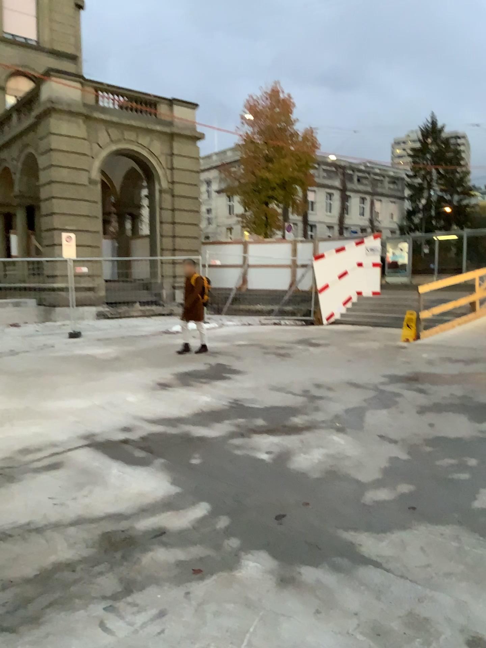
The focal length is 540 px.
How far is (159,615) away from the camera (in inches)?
94.1

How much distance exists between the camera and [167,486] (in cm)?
381

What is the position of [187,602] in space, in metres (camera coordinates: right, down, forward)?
(-0.25, 1.31, 2.47)

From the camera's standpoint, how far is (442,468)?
13.1 ft

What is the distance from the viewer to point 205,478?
393 cm

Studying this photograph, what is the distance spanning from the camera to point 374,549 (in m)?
2.85

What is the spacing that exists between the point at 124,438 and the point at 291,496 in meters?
1.97

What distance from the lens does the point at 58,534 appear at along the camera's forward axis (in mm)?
3143

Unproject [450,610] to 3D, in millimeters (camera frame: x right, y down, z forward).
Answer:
(910, 1278, 2346)

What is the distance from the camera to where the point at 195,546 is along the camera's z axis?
9.66ft

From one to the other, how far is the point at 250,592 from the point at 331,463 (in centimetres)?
177

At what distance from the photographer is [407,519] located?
3195mm

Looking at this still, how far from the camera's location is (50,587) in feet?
8.59

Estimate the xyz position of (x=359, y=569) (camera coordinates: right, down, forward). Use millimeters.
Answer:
(584, 1255, 2672)
